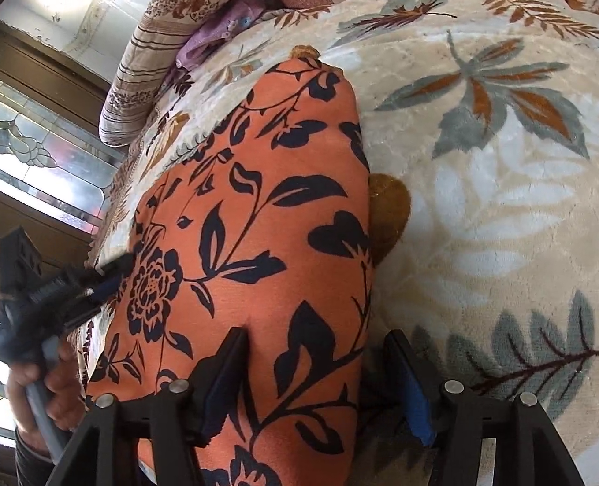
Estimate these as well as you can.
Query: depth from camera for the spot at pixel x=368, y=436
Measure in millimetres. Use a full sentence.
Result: From where the picture was taken, the spot at pixel x=368, y=436 is about 99 millimeters away.
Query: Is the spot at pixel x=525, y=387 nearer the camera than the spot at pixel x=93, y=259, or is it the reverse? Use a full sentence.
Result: Weighing the spot at pixel x=525, y=387 against the spot at pixel x=93, y=259 for camera distance, the nearer is the spot at pixel x=525, y=387.
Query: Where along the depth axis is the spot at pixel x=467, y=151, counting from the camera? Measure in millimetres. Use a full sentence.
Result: The z-distance from the camera to the spot at pixel x=467, y=151 is 127 millimeters.
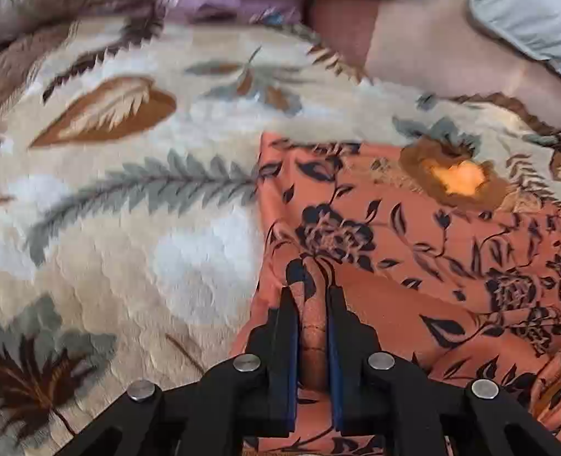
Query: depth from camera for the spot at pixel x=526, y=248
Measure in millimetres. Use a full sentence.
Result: From where the picture was taken, the spot at pixel x=526, y=248 is about 295 millimeters away.
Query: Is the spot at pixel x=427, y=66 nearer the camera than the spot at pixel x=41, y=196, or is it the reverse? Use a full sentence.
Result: Weighing the spot at pixel x=427, y=66 against the spot at pixel x=41, y=196 for camera distance, the nearer is the spot at pixel x=41, y=196.
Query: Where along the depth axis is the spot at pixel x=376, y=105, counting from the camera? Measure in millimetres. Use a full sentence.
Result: The z-distance from the camera to the spot at pixel x=376, y=105 is 430 millimeters.
